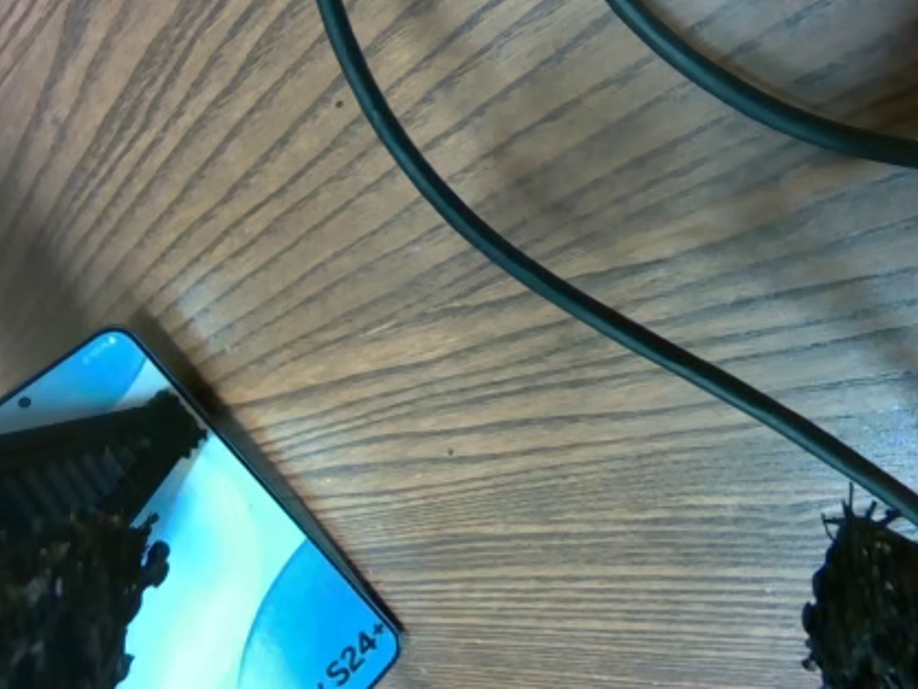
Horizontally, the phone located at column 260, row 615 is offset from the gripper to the left.
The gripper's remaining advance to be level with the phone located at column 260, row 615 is 0.10 m.
